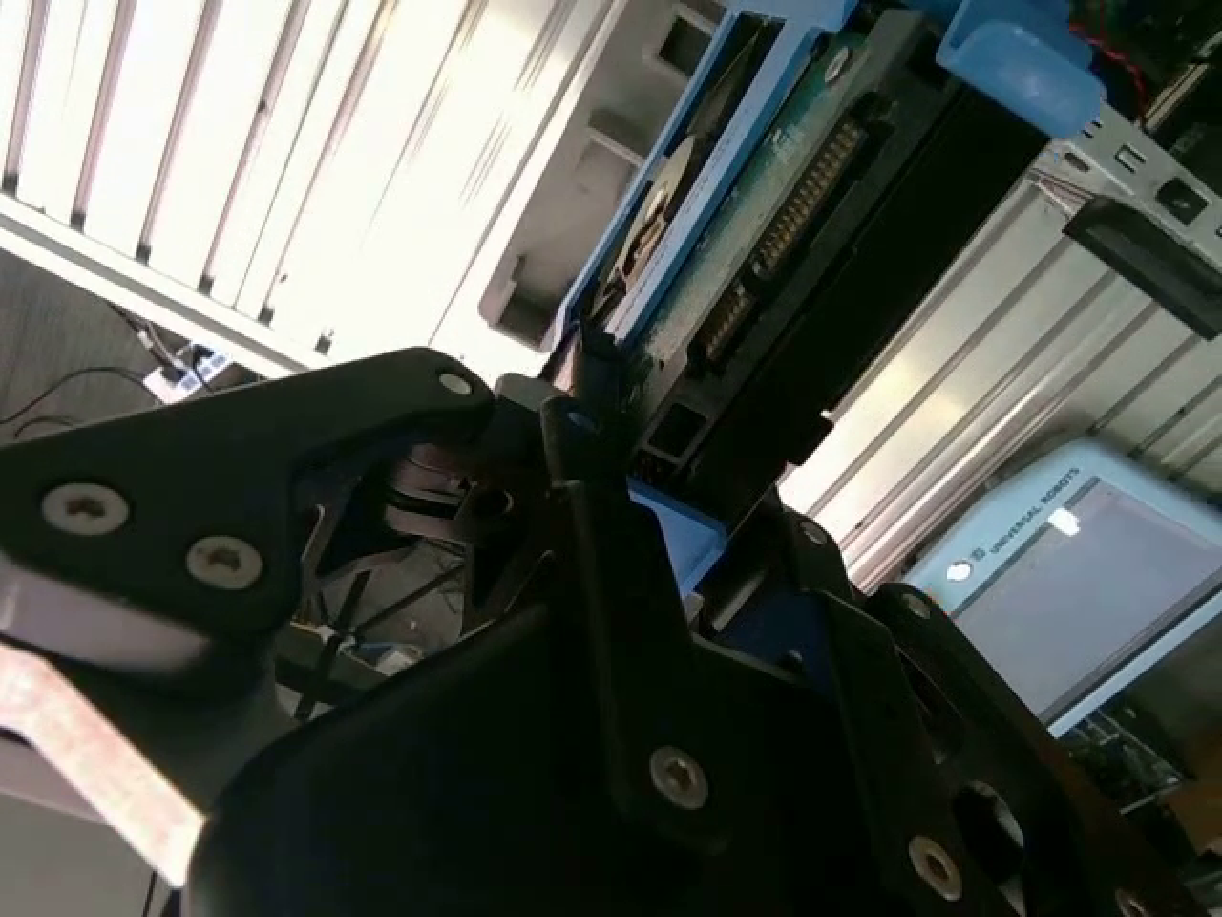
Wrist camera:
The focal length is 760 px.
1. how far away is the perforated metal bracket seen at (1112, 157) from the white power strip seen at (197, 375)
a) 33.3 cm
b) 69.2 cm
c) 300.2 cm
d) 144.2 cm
d)
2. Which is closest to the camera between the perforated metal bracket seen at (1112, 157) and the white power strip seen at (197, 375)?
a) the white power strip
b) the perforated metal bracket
b)
